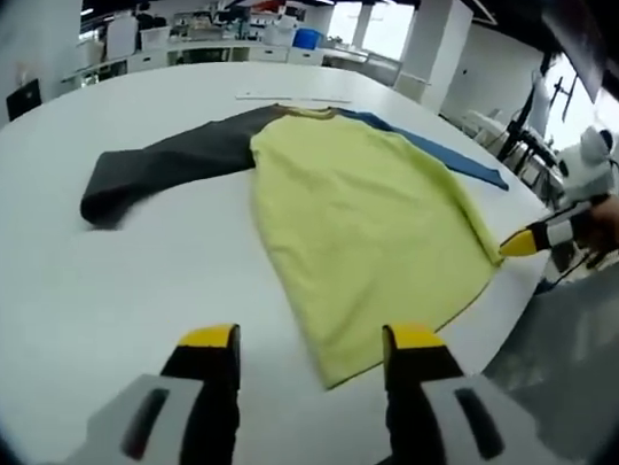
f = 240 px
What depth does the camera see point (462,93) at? approx. 3800 mm
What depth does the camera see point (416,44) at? approx. 3195 mm
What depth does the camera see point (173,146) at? approx. 264 mm
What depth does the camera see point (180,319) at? approx. 136 mm
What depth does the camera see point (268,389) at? approx. 120 mm
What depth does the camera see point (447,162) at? approx. 407 mm
